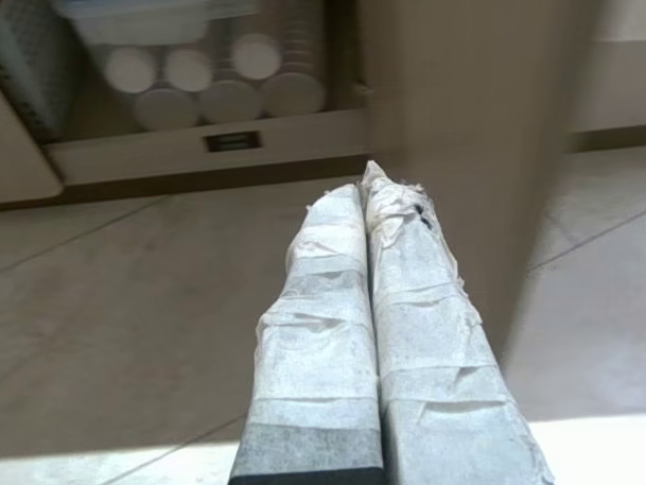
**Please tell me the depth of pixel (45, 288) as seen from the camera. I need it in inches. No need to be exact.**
35

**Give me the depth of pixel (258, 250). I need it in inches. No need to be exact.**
35

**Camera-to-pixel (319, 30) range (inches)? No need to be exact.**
31

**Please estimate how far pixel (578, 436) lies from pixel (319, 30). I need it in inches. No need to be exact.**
21

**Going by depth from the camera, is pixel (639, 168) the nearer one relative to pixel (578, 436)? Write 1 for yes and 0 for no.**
0

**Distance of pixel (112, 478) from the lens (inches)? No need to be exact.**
29

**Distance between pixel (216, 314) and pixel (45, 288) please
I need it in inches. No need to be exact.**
9

